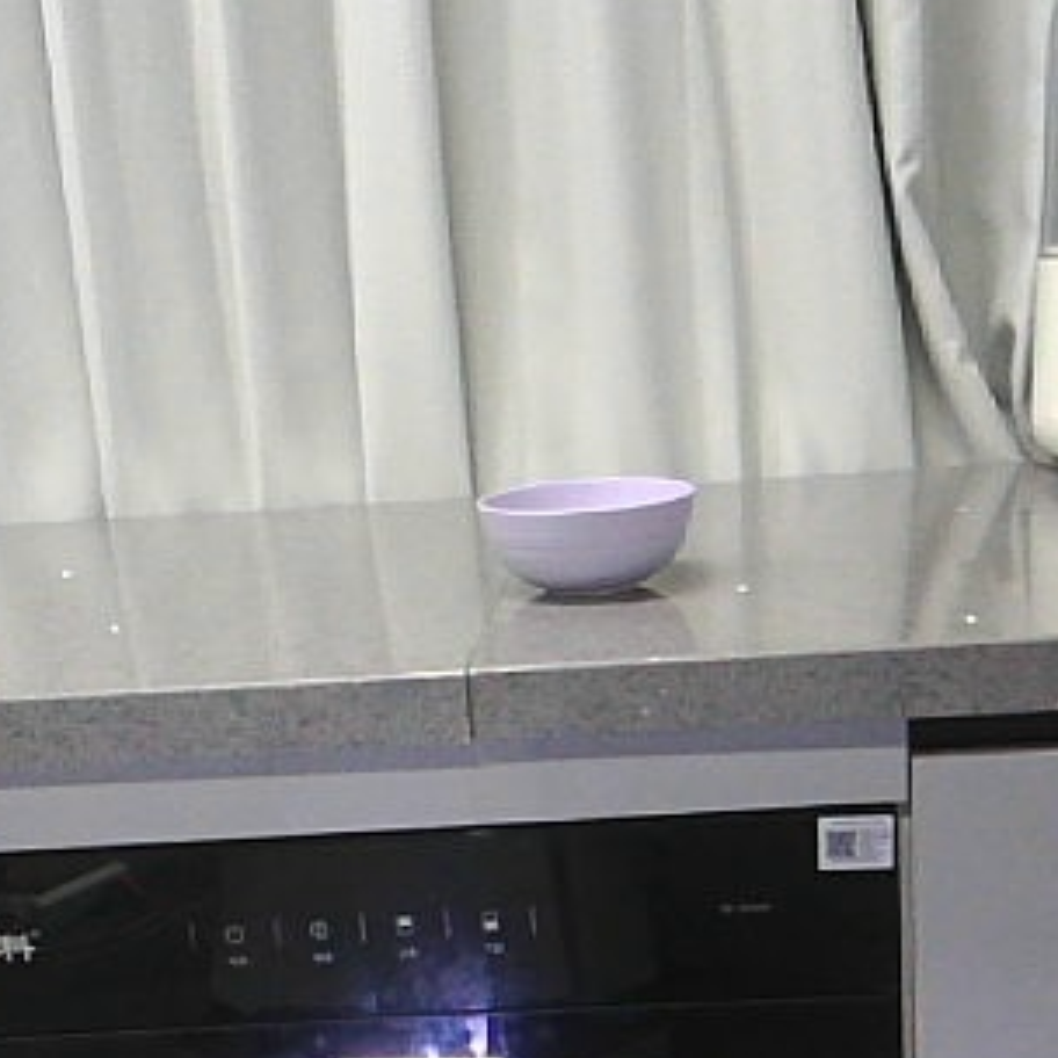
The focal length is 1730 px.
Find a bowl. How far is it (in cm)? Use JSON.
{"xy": [569, 534], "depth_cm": 99.9}
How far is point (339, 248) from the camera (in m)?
1.47
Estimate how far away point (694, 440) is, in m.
1.49
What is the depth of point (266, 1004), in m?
0.97
